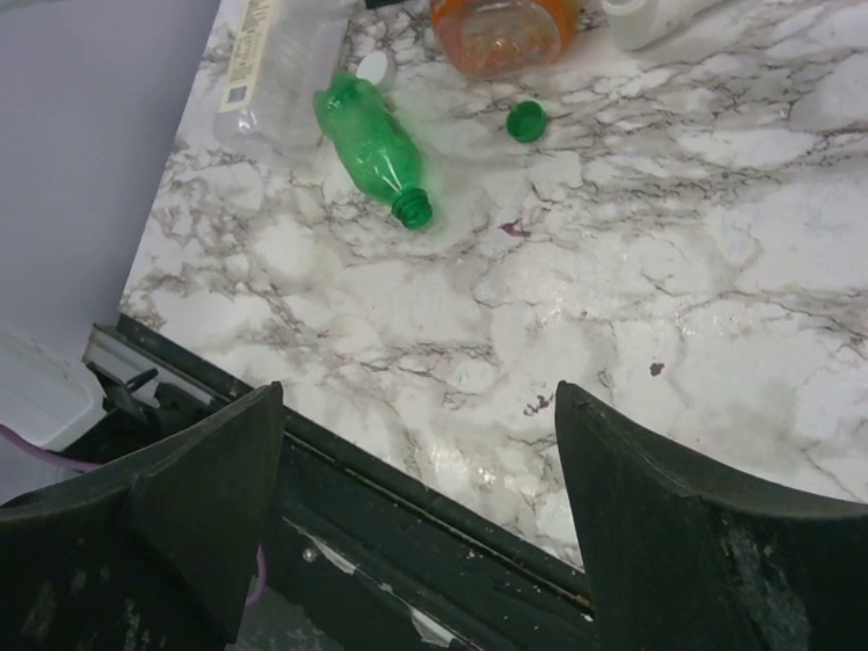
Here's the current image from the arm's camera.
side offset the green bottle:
1.7 inches left.
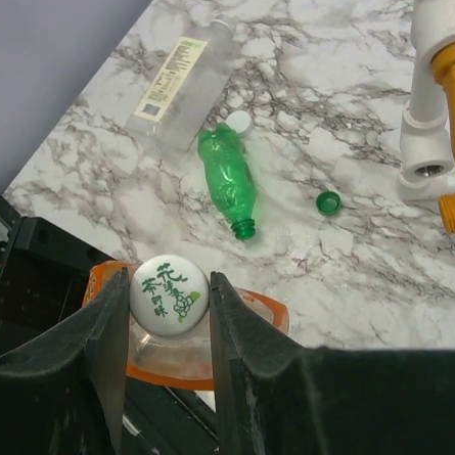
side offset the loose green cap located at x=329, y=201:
7.2 inches right.
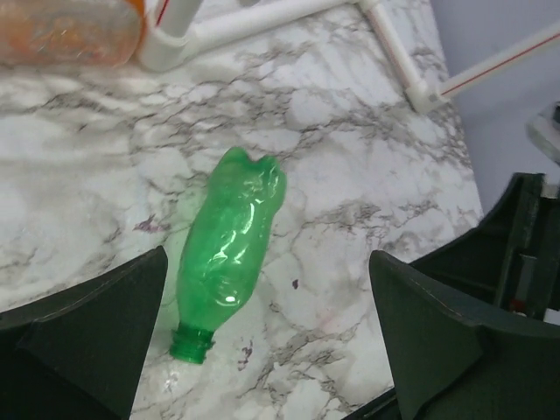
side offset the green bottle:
1.2 inches left.
